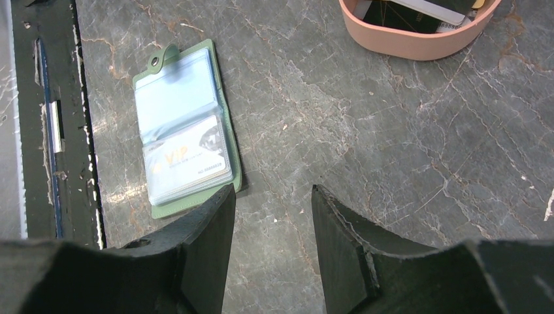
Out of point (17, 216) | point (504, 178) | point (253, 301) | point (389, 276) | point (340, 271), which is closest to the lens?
point (389, 276)

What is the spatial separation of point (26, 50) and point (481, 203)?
1.823 feet

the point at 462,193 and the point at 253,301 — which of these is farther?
the point at 253,301

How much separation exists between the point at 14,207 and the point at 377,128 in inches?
17.40

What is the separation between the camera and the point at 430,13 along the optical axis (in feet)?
0.660

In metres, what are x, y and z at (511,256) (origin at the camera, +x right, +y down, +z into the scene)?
(0.027, 0.011, 0.032)

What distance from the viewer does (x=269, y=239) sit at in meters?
0.237

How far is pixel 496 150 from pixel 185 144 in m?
0.246

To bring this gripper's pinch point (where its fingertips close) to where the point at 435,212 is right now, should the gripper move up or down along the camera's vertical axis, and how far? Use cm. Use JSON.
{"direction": "down", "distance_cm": 2.2}

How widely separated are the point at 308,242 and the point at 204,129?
135mm

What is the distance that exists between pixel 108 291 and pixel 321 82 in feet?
0.730

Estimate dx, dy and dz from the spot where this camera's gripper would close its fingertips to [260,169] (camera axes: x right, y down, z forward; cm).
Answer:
(-1.1, -0.7, 9.8)

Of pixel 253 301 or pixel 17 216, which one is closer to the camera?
pixel 253 301

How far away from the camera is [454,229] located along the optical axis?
0.192 metres

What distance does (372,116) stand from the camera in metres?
0.220

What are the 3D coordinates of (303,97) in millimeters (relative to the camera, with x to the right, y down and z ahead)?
(24, -52, 243)

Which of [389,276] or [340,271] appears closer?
[389,276]

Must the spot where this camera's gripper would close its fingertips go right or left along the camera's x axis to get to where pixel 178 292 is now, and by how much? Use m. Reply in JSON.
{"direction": "left", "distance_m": 0.020}

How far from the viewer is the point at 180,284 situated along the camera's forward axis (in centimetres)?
6.3

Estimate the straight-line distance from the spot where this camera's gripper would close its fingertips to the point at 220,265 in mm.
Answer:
53

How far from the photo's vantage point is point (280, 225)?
235 mm

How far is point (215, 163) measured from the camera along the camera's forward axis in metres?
0.247

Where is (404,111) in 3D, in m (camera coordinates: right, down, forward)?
(0.097, -0.035, 0.213)

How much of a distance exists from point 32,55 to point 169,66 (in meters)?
0.248

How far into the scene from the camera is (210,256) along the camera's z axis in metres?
0.090

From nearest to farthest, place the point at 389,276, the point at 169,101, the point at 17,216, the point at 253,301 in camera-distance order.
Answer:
the point at 389,276, the point at 253,301, the point at 169,101, the point at 17,216

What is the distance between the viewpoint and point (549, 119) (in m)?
0.181
